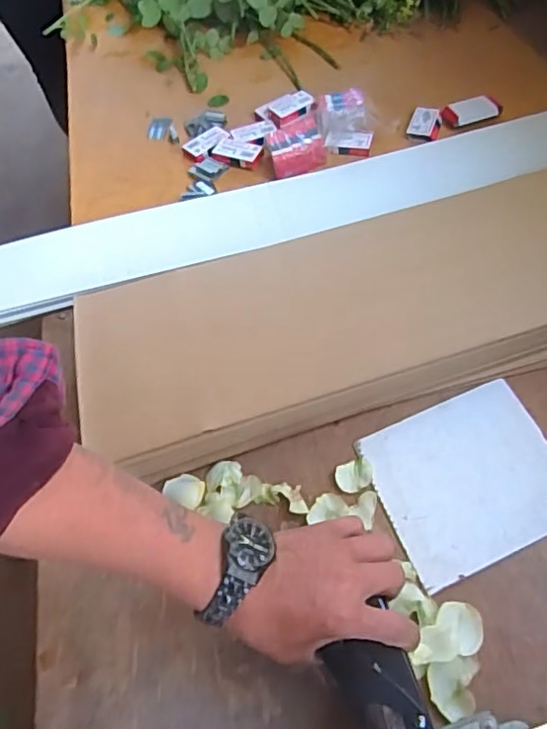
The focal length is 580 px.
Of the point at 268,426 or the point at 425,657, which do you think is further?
the point at 268,426

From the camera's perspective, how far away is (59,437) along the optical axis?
36.2cm

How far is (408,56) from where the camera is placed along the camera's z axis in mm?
954

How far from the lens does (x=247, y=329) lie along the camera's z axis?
0.619 metres

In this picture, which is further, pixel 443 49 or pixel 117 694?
pixel 443 49

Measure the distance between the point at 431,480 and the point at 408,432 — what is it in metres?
0.055

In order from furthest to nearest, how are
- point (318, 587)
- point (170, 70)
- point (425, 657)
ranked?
point (170, 70), point (425, 657), point (318, 587)

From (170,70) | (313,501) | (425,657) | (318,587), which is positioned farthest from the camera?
(170,70)

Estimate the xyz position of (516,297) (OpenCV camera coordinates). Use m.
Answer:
(0.254, -0.071, 0.566)

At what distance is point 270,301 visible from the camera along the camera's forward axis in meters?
0.628

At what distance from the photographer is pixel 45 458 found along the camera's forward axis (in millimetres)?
354

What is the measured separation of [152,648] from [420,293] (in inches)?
16.09

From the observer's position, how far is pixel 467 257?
602 millimetres

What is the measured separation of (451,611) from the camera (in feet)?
1.585

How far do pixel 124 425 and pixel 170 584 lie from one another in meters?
0.199

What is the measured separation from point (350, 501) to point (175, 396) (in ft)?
0.649

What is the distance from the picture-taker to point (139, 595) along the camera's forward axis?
54.5cm

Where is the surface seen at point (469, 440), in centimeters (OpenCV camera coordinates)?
(19.6, 7.3, 55.9)

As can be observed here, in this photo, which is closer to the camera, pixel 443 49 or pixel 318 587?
pixel 318 587

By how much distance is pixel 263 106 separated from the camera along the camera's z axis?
870 mm

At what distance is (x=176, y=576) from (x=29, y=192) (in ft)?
6.471

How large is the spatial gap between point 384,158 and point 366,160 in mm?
26

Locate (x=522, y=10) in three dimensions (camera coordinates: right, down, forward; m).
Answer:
(0.460, -0.654, 0.954)
